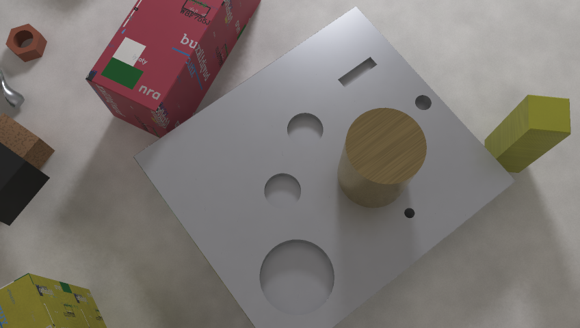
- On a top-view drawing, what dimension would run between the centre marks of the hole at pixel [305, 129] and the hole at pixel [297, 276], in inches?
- 4.2 in
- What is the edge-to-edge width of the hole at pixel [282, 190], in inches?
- 1.0 in
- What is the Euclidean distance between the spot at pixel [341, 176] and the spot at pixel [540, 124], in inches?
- 5.2 in
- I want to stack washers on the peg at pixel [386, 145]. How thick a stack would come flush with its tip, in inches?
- 2.4 in
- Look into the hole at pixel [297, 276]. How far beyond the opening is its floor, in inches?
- 0.5 in
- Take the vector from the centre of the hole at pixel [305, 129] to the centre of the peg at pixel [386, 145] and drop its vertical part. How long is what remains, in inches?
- 2.3 in
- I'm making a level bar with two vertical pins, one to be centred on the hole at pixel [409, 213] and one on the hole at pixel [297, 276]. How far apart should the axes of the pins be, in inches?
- 3.5 in
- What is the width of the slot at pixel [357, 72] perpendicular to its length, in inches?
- 0.3 in
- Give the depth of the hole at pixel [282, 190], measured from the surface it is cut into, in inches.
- 0.3 in
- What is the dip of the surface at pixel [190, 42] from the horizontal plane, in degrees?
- 0 degrees
